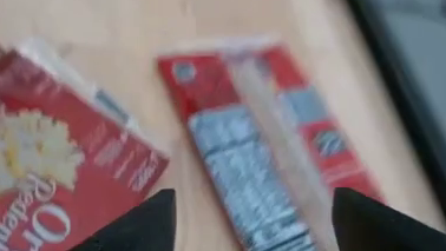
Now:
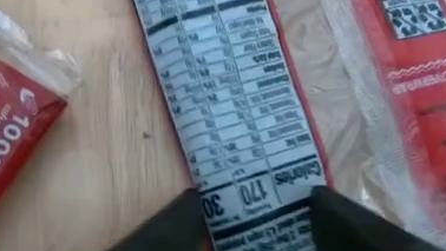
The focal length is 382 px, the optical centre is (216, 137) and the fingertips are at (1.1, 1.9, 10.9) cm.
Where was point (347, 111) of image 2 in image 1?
[308, 191]
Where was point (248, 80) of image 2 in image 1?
[259, 178]
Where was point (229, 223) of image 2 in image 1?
[259, 249]
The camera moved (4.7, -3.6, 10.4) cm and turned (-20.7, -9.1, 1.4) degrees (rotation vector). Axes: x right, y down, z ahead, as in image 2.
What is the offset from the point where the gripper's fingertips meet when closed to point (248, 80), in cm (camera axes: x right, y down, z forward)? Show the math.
Same point in image 1: (259, 178)
Lens distortion: small
With the camera's turn undone = (259, 178) rotated by (20.7, 9.1, -1.4) degrees = (324, 35)
Shift in x = 324 - 248 = 76 px
Pixels from centre = 324 - 216 = 108 px
Depth = (focal length · move right - pixels from centre · move ahead) / shift = (382 · 4.7 - 108 · 10.4) / 76 = (1795.4 - 1123.2) / 76 = 672.2 / 76 = 8.8 cm
Right of the camera = (x - centre x) · depth / focal length = (248 - 216) · 8.8 / 382 = 0.7 cm
Down from the camera = (y - centre y) · depth / focal length = (80 - 137) · 8.8 / 382 = -1.3 cm
From the fingertips = (right, down, depth) - fingertips = (0.7, -1.3, 8.8) - (1.1, 1.9, 10.9) = (-0.4, -3.2, -2.1) cm
Between the fingers? no
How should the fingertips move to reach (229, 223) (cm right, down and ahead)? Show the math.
Same point in image 1: (259, 249)
Lens distortion: small
With the camera's turn undone = (259, 249) rotated by (20.7, 9.1, -1.4) degrees = (321, 107)
Shift in y = 107 - 223 = -116 px
Pixels from centre = 107 - 137 = -30 px
Depth = (focal length · move down - pixels from centre · move ahead) / shift = (382 · (-3.6) - (-30) · 10.4) / (-116) = (-1375.2 - (-312)) / (-116) = -1063.2 / (-116) = 9.2 cm
Right of the camera = (x - centre x) · depth / focal length = (229 - 216) · 9.2 / 382 = 0.3 cm
Down from the camera = (y - centre y) · depth / focal length = (223 - 137) · 9.2 / 382 = 2.1 cm
From the fingertips = (right, down, depth) - fingertips = (0.3, 2.1, 9.2) - (1.1, 1.9, 10.9) = (-0.8, 0.2, -1.7) cm
Between the fingers? yes
